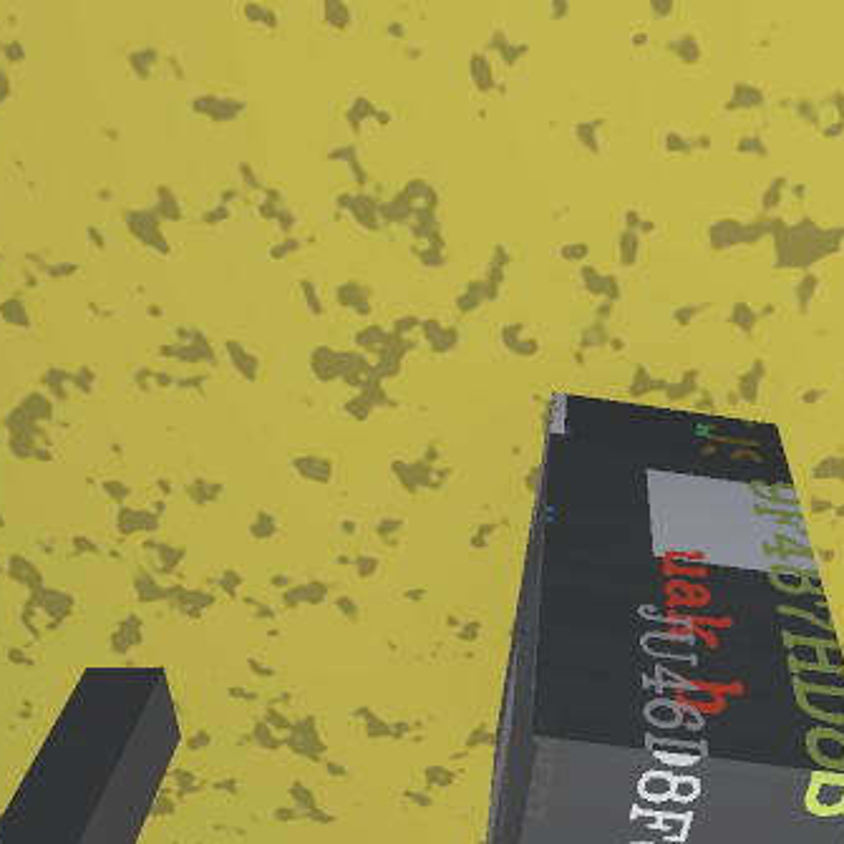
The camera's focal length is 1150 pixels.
Question: Which way is the box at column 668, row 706, left or right of the gripper jaws? Format: JSON
Answer: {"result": "right"}

Question: Could you work out how far sideways the hand must move to line up with the surface at column 500, row 308? Measure in centimetres. Format: JSON Count right as positive.
Answer: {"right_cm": -0.4}

Question: Along the gripper frame's vertical axis, how far is the surface at column 500, row 308 from where the gripper points? Measure in centimetres. Format: JSON Use signs: + is up.
Answer: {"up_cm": 2.8}

Question: Tell me whether the jaws would still fall short of the surface at column 288, row 482 once pushed 10cm along their axis. Format: JSON
Answer: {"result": false}

Question: Sideways, where's the surface at column 288, row 482 compared to the fingertips? Measure in centimetres. Format: JSON Use signs: + is right.
Answer: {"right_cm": -4.4}

Question: How much more must the gripper move forward for its fingers to be level with the surface at column 500, row 308? Measure in centimetres. Format: JSON
Answer: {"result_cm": 6.5}

